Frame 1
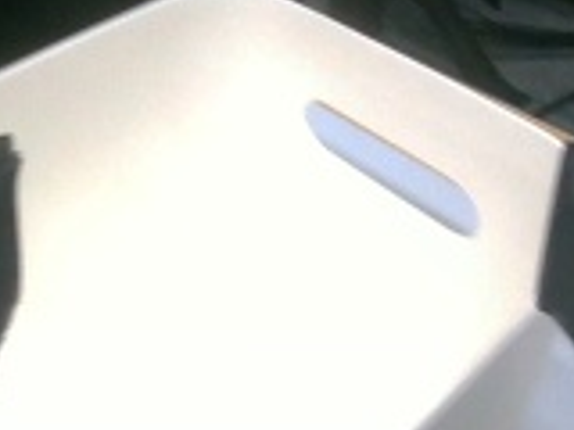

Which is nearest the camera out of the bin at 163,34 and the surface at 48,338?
bin at 163,34
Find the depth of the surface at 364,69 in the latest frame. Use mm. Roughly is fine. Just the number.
275
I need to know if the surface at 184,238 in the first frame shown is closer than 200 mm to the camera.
No.
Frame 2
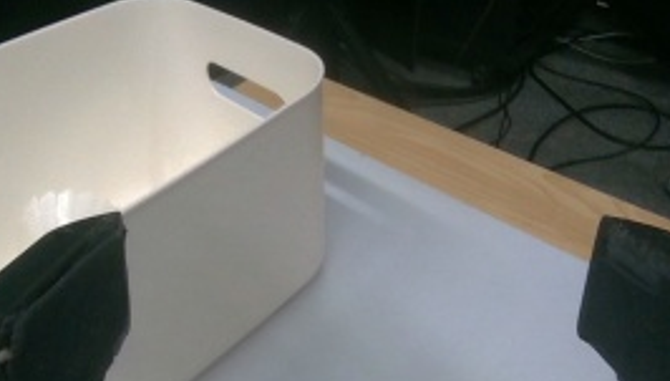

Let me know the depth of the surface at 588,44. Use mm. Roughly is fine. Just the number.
1820
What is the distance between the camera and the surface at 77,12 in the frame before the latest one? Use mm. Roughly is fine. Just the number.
1313
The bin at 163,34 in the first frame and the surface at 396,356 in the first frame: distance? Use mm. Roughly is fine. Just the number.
162
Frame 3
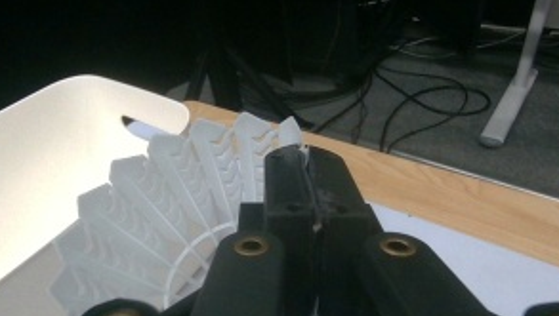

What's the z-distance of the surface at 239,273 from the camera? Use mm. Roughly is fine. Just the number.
65
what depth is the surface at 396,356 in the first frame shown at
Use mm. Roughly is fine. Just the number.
333
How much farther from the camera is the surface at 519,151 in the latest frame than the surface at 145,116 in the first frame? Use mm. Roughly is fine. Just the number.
1018
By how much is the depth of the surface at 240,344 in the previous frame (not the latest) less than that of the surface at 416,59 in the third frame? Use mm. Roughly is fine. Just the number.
1500
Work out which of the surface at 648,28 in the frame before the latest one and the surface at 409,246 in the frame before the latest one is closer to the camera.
surface at 409,246 in the frame before the latest one
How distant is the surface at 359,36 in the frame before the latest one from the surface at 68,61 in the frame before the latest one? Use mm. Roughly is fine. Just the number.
1266
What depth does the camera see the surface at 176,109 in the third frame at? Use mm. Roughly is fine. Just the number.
327
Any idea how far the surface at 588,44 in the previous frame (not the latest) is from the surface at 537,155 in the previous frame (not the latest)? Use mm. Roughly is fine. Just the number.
610
